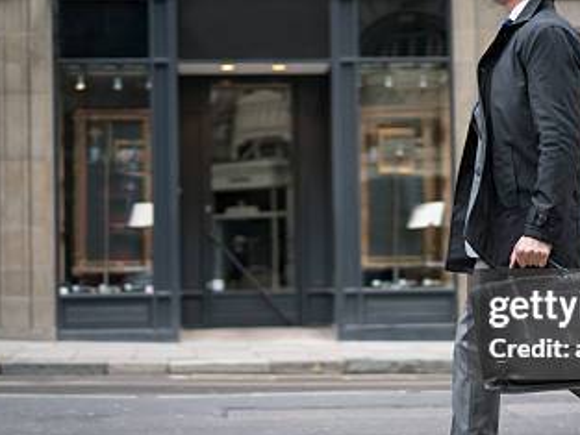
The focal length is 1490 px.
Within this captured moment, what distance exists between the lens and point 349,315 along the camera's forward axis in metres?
17.9

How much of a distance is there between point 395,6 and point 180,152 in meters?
3.44

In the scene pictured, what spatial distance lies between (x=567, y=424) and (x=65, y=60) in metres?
10.0

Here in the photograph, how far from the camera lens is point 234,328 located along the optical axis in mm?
19331

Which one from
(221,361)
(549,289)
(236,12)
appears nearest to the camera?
(549,289)

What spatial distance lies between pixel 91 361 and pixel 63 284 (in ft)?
8.92

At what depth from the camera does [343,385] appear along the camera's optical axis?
13357mm

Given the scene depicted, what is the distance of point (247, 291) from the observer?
19473mm

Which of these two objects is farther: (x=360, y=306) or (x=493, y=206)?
(x=360, y=306)

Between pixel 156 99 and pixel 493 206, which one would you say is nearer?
pixel 493 206

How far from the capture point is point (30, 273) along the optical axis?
17.8 m

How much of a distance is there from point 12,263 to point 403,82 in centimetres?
517

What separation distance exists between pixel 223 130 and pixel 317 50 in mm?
2013

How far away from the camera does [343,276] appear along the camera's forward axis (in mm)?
18048

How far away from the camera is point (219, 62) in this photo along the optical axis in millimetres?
18043

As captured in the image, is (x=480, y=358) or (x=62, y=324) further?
(x=62, y=324)

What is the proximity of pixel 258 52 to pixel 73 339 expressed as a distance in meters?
4.09

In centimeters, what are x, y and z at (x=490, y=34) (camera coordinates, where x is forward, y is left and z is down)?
(1809, -245, -224)

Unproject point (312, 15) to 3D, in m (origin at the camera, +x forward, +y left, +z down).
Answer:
(18.10, -0.27, -2.46)

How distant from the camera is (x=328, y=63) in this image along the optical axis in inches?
713

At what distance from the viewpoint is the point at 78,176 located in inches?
712

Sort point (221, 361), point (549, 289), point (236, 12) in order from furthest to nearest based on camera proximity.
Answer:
point (236, 12), point (221, 361), point (549, 289)

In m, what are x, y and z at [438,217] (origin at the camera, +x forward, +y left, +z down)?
(18.29, -1.83, 0.00)
